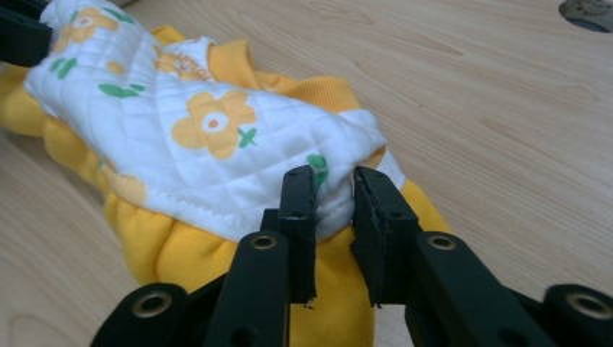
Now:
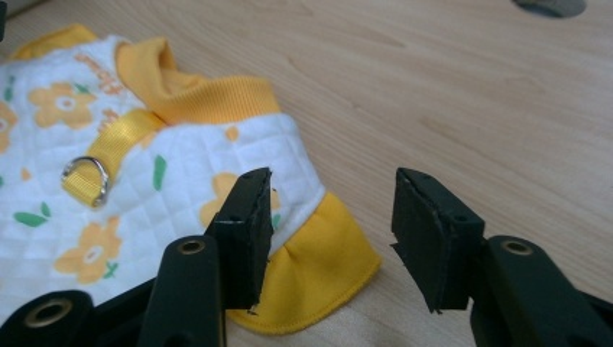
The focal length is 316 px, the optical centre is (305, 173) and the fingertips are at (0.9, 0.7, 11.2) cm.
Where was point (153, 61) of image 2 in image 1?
[244, 61]
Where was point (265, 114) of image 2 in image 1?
[349, 110]
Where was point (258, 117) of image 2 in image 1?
[344, 112]
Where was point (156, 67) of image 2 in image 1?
[247, 66]
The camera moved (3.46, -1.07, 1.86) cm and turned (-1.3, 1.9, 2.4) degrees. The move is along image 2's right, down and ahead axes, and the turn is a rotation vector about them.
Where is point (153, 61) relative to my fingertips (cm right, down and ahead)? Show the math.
In image 1: (244, 61)
Lens distortion: small
Corrected for the turn = (244, 61) rotated by (1.3, -1.9, -2.4) degrees = (228, 55)
Shift in x = 228 - 153 = 75 px
Pixels from centre = 228 - 305 = -77 px
Depth = (focal length × move right - pixels from centre × move ahead) / shift = (316 × 3.46 - (-77) × 1.86) / 75 = (1093.36 - (-143.22)) / 75 = 1236.58 / 75 = 16.5 cm
Right of the camera = (x - centre x) × depth / focal length = (153 - 305) × 16.5 / 316 = -7.9 cm
Down from the camera = (y - centre y) × depth / focal length = (61 - 173) × 16.5 / 316 = -5.8 cm
Offset = (right, down, depth) - fingertips = (-7.9, -5.8, 16.5) - (0.9, 0.7, 11.2) = (-8.8, -6.5, 5.3) cm
Is that point where the fingertips would close? no
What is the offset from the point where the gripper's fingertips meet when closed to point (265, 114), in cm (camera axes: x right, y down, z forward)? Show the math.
In image 1: (349, 110)
Lens distortion: small
Corrected for the turn = (349, 110) rotated by (1.3, -1.9, -2.4) degrees = (336, 101)
Shift in x = 336 - 265 = 71 px
Pixels from centre = 336 - 305 = 31 px
Depth = (focal length × move right - pixels from centre × move ahead) / shift = (316 × 3.46 - 31 × 1.86) / 71 = (1093.36 - 57.66) / 71 = 1035.7 / 71 = 14.6 cm
Right of the camera = (x - centre x) × depth / focal length = (265 - 305) × 14.6 / 316 = -1.8 cm
Down from the camera = (y - centre y) × depth / focal length = (114 - 173) × 14.6 / 316 = -2.7 cm
Offset = (right, down, depth) - fingertips = (-1.8, -2.7, 14.6) - (0.9, 0.7, 11.2) = (-2.7, -3.4, 3.4) cm
Is that point where the fingertips would close? no
